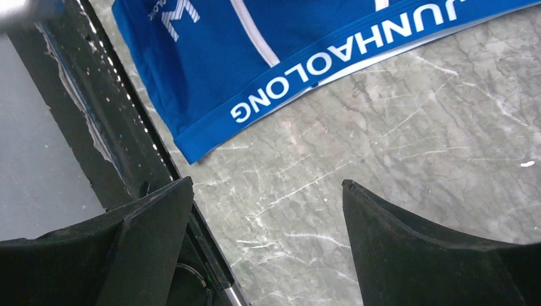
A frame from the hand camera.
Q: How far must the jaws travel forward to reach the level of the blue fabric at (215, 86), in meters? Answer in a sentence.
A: The forward offset of the blue fabric at (215, 86) from the gripper's fingertips along the tool axis is 0.133 meters.
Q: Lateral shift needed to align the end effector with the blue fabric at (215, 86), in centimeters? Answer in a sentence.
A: The left/right gap between the gripper fingers and the blue fabric at (215, 86) measures 5.1 centimeters left.
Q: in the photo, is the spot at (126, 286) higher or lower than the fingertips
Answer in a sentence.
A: In the photo, the spot at (126, 286) appears lower than the fingertips.
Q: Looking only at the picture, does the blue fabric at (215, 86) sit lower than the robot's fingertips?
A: No.
